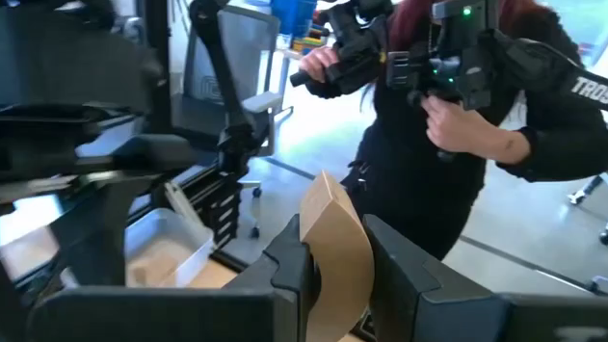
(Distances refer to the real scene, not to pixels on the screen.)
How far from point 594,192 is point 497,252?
1.833 m

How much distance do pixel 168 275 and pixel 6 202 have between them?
427 mm

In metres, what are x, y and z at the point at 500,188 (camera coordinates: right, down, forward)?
(1.674, 0.147, 2.611)

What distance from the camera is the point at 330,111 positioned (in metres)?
3.564

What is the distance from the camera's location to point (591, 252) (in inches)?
79.36

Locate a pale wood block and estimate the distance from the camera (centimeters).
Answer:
[333,224], 8.3 centimeters

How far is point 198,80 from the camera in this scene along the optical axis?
66.44 inches

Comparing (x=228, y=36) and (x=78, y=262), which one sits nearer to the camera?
(x=78, y=262)

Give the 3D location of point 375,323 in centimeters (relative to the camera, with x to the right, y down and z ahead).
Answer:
(2.1, 4.4, 8.9)

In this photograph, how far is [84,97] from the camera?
0.445ft

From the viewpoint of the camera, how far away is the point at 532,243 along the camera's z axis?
6.575ft

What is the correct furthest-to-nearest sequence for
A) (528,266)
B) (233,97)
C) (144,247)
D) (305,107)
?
(305,107), (528,266), (233,97), (144,247)

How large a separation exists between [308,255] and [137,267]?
1.816 ft

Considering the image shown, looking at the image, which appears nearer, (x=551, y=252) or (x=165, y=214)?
(x=165, y=214)

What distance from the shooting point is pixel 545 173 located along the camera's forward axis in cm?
46.1

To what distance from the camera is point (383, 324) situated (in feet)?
0.271

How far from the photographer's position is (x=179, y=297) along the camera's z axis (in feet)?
0.116

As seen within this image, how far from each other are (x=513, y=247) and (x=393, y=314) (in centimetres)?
230.8
